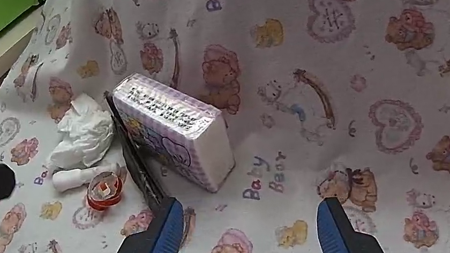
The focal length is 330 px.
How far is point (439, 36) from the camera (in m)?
0.136
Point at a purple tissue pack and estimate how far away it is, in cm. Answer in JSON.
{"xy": [174, 129], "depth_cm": 16.6}
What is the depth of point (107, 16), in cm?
22.8
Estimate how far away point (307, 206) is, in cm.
18.2
